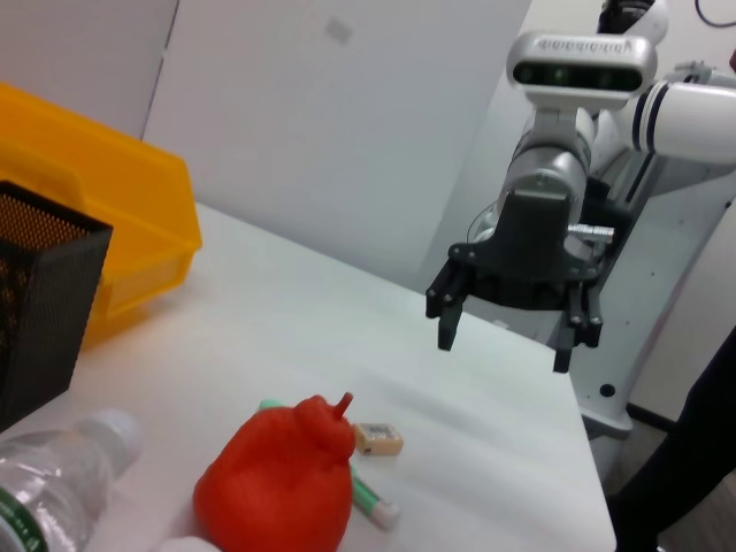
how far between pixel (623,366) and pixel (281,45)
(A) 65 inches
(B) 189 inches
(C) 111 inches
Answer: (A) 65 inches
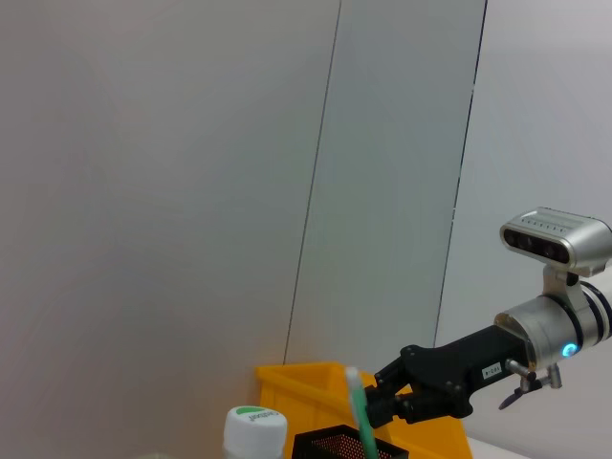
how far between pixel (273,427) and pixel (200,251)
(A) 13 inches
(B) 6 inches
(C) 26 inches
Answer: (A) 13 inches
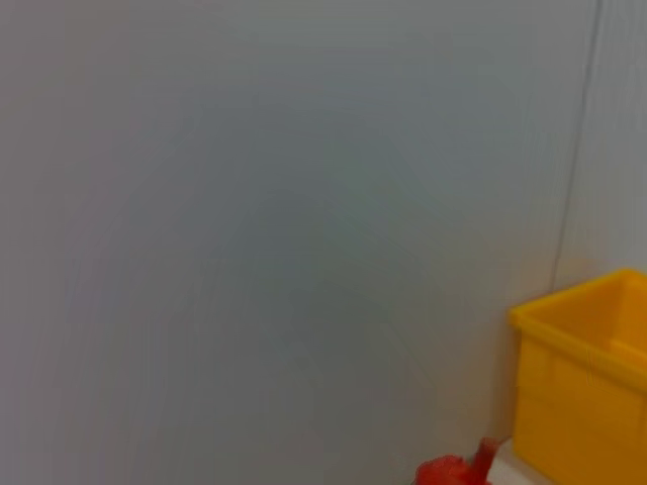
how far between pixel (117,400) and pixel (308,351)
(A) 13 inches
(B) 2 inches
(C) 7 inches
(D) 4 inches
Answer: (D) 4 inches
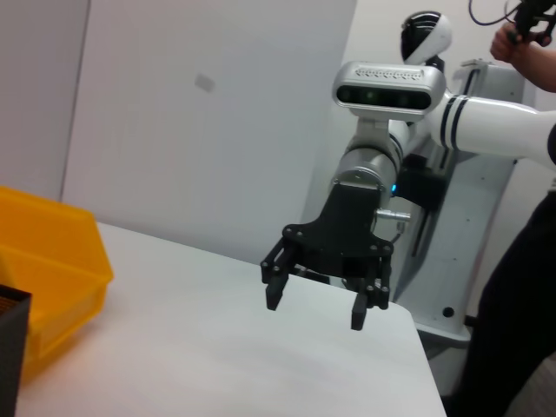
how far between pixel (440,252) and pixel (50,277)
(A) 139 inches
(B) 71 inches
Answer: (B) 71 inches
